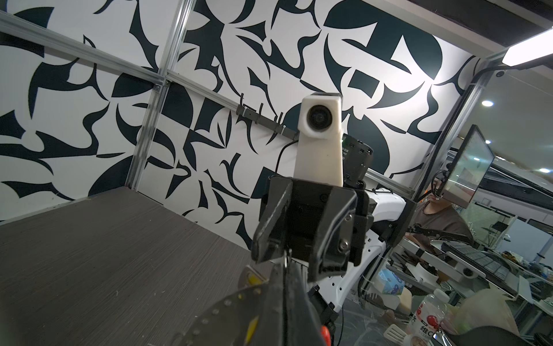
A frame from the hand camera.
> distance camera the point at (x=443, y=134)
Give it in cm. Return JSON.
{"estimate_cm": 67.4}
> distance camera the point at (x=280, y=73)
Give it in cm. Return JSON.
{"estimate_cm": 70.8}
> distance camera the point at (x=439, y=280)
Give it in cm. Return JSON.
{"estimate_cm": 112.1}
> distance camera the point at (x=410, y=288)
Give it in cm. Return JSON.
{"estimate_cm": 108.7}
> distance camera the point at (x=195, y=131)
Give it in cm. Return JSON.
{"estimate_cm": 76.8}
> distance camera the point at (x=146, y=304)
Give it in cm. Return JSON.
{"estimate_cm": 42.7}
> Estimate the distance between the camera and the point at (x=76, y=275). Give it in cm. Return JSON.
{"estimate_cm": 41.6}
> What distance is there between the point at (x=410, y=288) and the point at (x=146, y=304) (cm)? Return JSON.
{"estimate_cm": 126.6}
